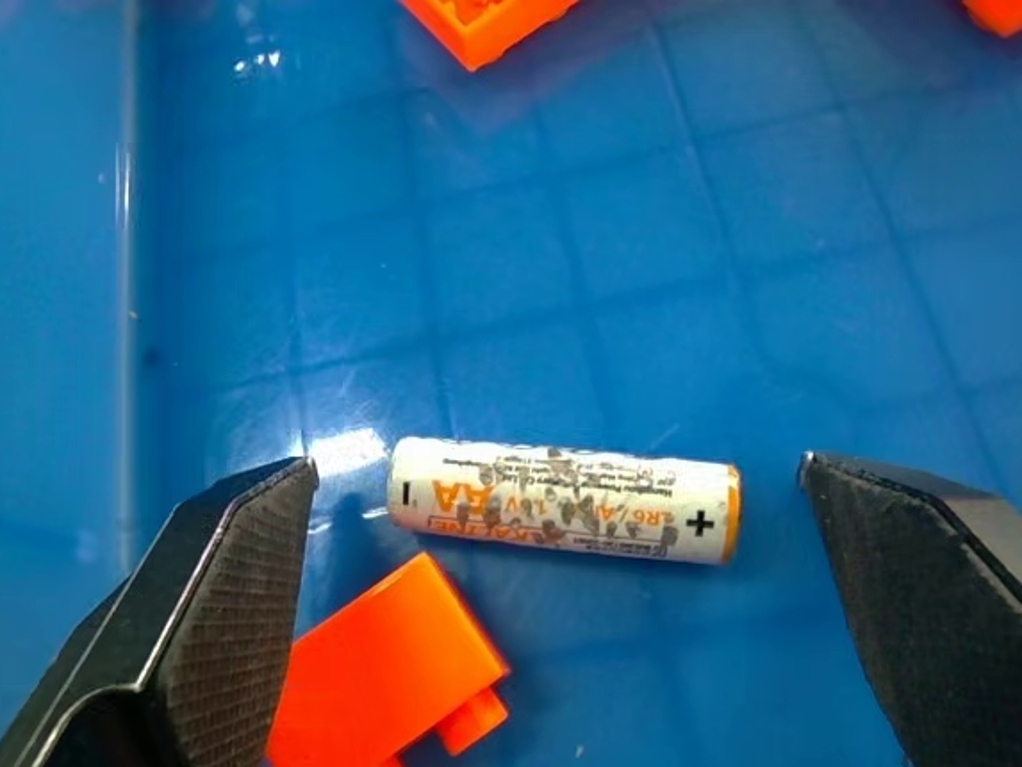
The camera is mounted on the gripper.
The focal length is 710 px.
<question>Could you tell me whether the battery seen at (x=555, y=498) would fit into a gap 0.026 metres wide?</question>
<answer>yes</answer>
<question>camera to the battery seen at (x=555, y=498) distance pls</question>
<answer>Around 10 centimetres.</answer>
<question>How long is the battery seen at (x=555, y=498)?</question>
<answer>Roughly 5 centimetres.</answer>
